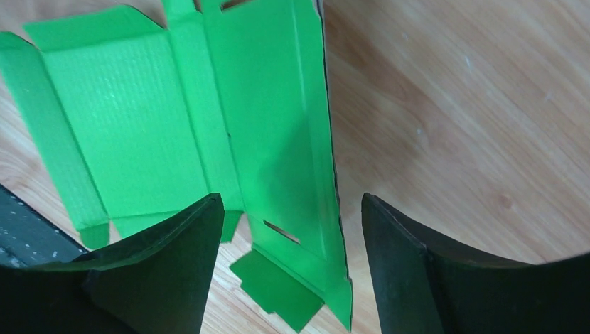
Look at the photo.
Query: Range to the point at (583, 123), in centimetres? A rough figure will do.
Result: 15 cm
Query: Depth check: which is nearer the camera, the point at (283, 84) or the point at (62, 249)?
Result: the point at (283, 84)
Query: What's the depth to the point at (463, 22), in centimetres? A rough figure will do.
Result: 14 cm
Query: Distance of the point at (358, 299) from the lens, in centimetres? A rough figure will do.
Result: 22 cm
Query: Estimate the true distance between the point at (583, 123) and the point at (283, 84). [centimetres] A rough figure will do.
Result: 15 cm
